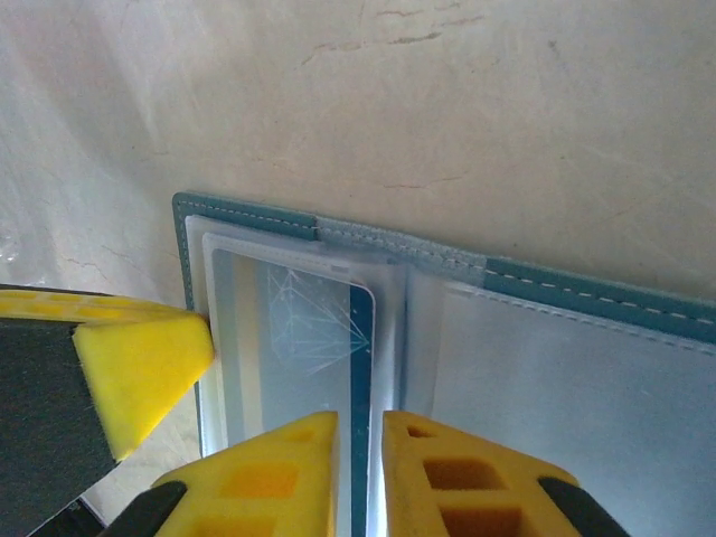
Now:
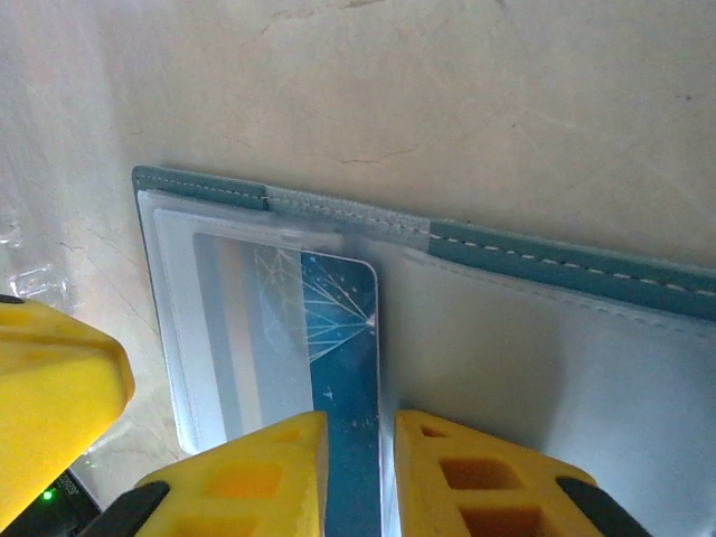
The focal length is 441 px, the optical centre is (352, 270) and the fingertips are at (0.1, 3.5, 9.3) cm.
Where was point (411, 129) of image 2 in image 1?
[457, 158]
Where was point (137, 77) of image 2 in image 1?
[164, 99]
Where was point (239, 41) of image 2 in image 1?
[280, 70]
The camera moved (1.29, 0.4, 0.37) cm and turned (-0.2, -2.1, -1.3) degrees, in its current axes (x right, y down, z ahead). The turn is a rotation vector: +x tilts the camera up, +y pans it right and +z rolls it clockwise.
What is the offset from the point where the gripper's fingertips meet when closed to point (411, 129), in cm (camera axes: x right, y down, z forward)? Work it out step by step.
In image 1: (457, 158)
Lens distortion: small
Corrected for the turn = (457, 158) rotated by (0.2, 2.1, 1.3) degrees = (477, 158)
Parallax in x = 477 - 411 = 66 px
Pixels from centre = 477 - 352 = 125 px
Depth = (focal length * move right - pixels from centre * move ahead) / parallax = (441 * 1.29 - 125 * 0.37) / 66 = (568.89 - 46.25) / 66 = 522.64 / 66 = 7.9 cm
Right of the camera = (x - centre x) * depth / focal length = (411 - 352) * 7.9 / 441 = 1.1 cm
Down from the camera = (y - centre y) * depth / focal length = (129 - 270) * 7.9 / 441 = -2.5 cm
From the fingertips = (right, down, depth) - fingertips = (1.1, -2.5, 7.9) - (0.1, 3.5, 9.3) = (1.0, -6.0, -1.4) cm
Would closing now pinch that exact spot? no
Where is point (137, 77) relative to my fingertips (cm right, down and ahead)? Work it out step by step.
In image 1: (164, 99)
Lens distortion: small
Corrected for the turn = (164, 99) rotated by (0.2, 2.1, 1.3) degrees = (186, 96)
Parallax in x = 186 - 137 = 49 px
Pixels from centre = 186 - 352 = -166 px
Depth = (focal length * move right - pixels from centre * move ahead) / parallax = (441 * 1.29 - (-166) * 0.37) / 49 = (568.89 - (-61.42)) / 49 = 630.31 / 49 = 12.9 cm
Right of the camera = (x - centre x) * depth / focal length = (137 - 352) * 12.9 / 441 = -6.3 cm
Down from the camera = (y - centre y) * depth / focal length = (77 - 270) * 12.9 / 441 = -5.6 cm
From the fingertips = (right, down, depth) - fingertips = (-6.3, -5.6, 12.9) - (0.1, 3.5, 9.3) = (-6.4, -9.1, 3.6) cm
Would closing now pinch that exact spot? no
